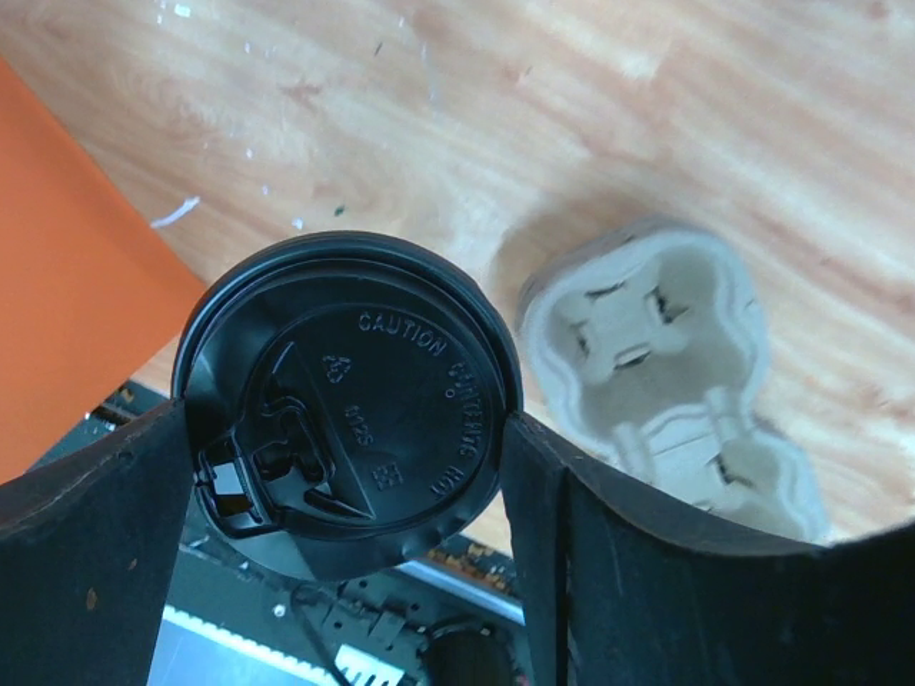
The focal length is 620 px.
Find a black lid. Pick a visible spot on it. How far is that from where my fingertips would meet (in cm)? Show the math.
Where the fingertips would meet: at (346, 414), depth: about 14.9 cm
Black lid: at (345, 379), depth: about 13.7 cm
Ahead = object depth - fingertip depth = 13.7 - 14.9 = -1.2 cm
Right of the fingertips: about 0.0 cm
Down from the fingertips: about -0.9 cm
Total distance = sqrt(ahead^2 + right^2 + down^2) = sqrt((-1.2)^2 + 0.0^2 + (-0.9)^2) = 1.5 cm
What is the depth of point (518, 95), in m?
0.327
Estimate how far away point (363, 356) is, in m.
0.136
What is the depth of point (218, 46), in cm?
32.7
